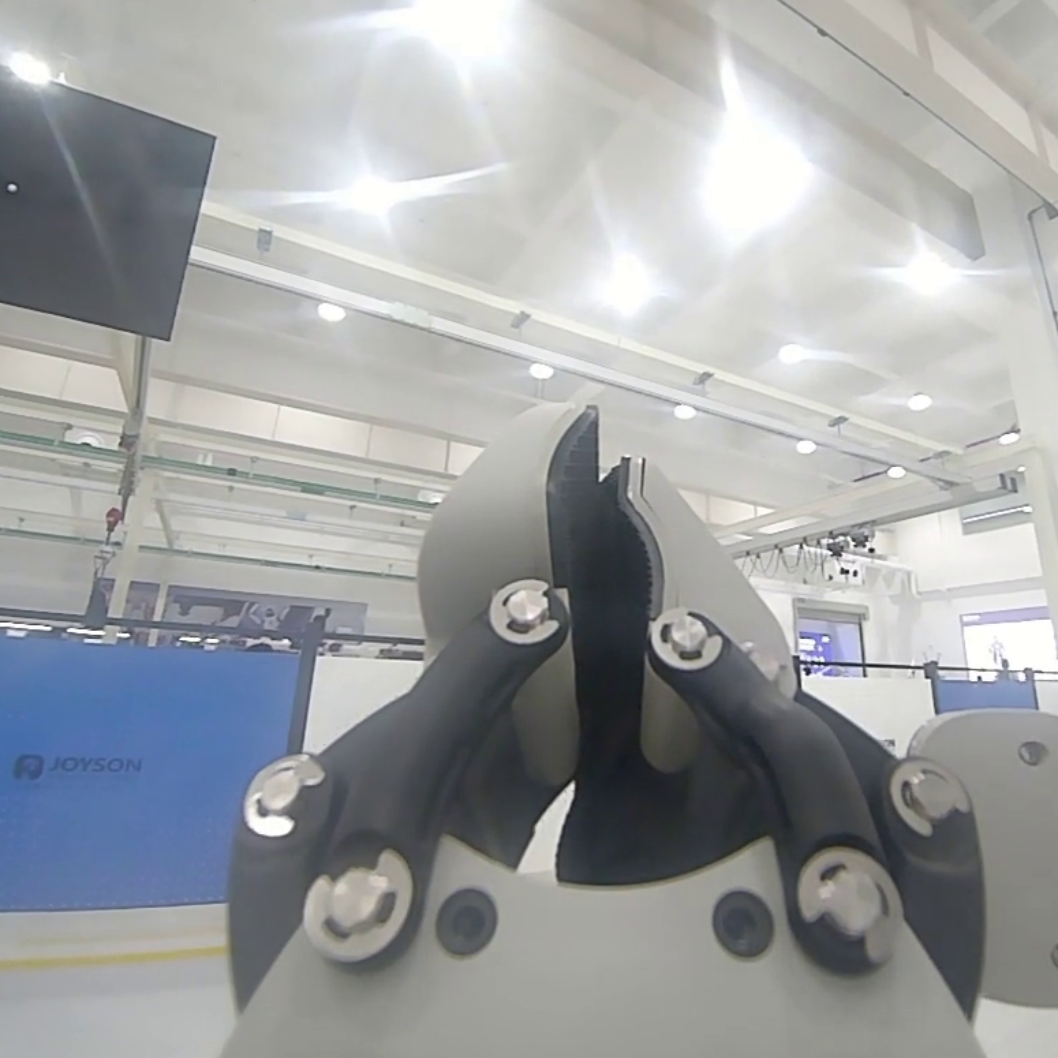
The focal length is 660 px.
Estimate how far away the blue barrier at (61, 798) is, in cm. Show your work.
Real span ≈ 94.9 cm
Endpoints: (53, 909), (74, 641)
Span in pixels = √((74 - 53)² + (909 - 641)²) = 269 px
Depth = focal length × real span / span in pixels = 660 × 94.9 / 269 = 232.8 cm
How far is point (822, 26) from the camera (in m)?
3.971
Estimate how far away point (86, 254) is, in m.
2.268
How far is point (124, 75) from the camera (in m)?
4.322
